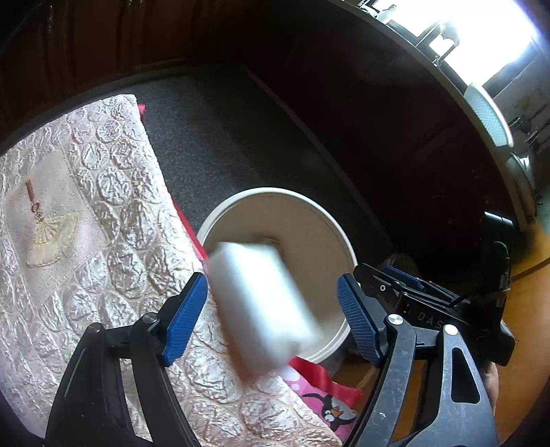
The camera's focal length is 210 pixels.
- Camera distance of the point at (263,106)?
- 113.1 cm
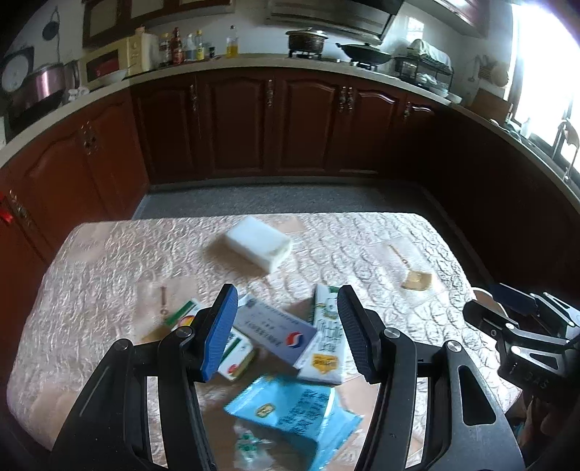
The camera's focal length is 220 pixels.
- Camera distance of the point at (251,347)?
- 21.2 cm
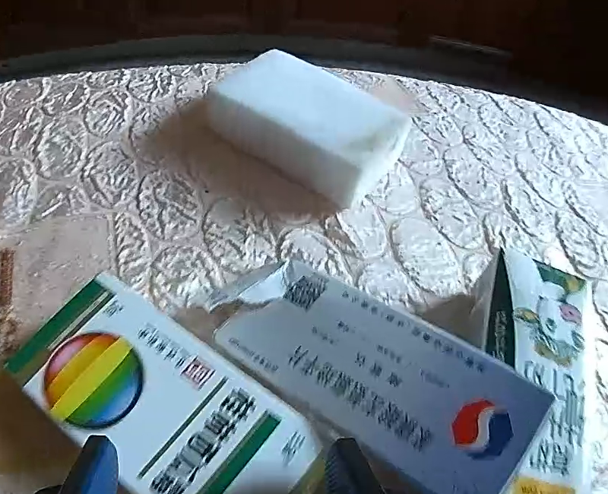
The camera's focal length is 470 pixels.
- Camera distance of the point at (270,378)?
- 14.7 cm
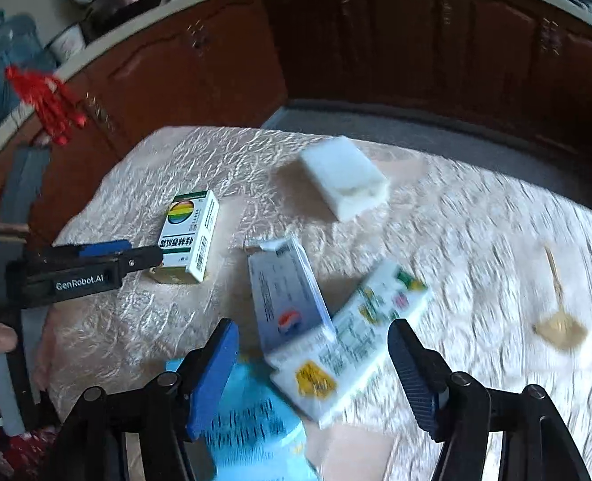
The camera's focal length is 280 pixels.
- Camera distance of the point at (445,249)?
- 22.1 cm
